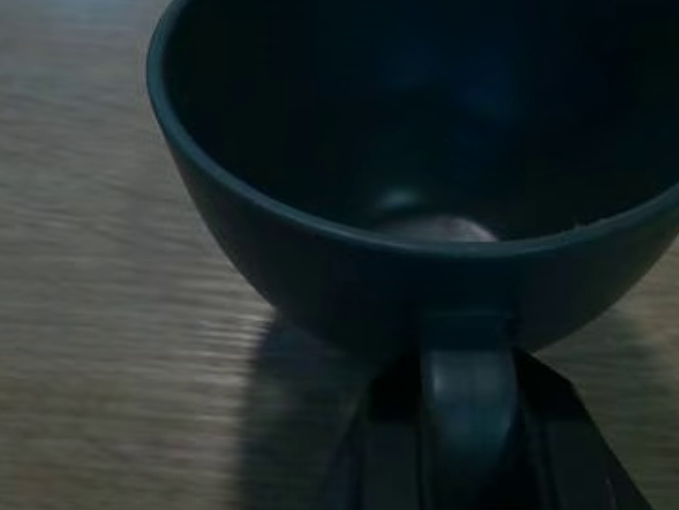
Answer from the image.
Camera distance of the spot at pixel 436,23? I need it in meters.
Roughly 0.153 m from the viewpoint.
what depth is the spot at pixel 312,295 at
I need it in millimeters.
Roughly 100 mm from the viewpoint.
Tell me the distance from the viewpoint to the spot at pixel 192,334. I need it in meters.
0.165 m.
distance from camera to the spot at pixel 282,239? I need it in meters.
It's roughly 0.091 m from the lens.
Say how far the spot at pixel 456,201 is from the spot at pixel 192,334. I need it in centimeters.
Approximately 6.5 cm.
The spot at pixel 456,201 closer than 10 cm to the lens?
no
